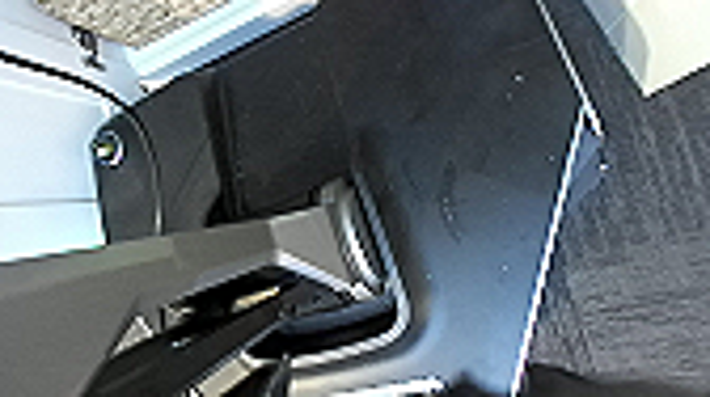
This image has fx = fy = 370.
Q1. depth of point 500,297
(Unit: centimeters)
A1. around 36.9 cm

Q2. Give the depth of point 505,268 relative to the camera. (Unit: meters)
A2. around 0.370 m

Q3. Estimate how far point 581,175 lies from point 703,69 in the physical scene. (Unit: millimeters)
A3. around 388 mm

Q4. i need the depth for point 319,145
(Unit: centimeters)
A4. around 48.4 cm

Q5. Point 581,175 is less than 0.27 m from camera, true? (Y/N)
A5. N

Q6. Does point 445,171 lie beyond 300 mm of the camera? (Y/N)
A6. Y

